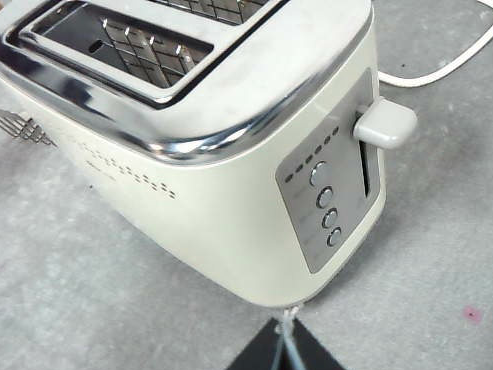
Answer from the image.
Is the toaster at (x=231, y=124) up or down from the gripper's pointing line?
up
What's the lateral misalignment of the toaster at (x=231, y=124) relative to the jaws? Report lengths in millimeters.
26 mm to the left
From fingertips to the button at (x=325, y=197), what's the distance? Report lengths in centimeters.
~14 cm
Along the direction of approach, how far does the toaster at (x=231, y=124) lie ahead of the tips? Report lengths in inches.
~3 in
